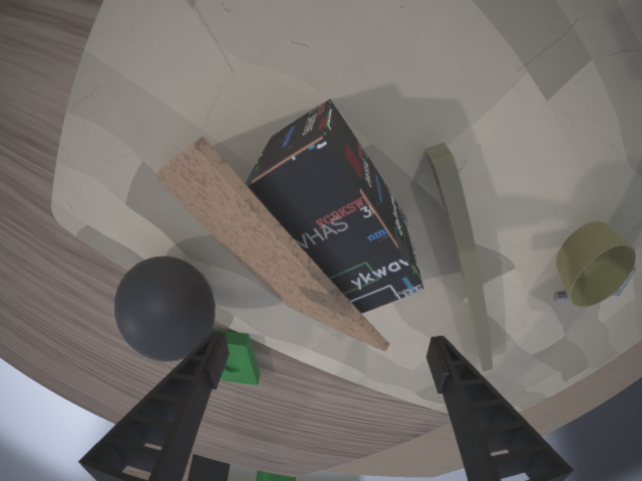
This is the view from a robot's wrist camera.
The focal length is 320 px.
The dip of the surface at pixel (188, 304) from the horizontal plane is 76 deg.
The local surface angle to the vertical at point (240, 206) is 51 deg.
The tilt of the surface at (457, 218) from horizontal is 0 deg.
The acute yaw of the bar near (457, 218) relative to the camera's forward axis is 31 deg.
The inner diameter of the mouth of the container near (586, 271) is 5.7 centimeters.
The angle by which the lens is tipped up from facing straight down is 39 deg.
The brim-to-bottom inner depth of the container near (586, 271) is 2.4 centimeters.
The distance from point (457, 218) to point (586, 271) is 13.8 centimeters.
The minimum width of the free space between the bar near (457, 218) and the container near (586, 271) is 5.9 centimeters.
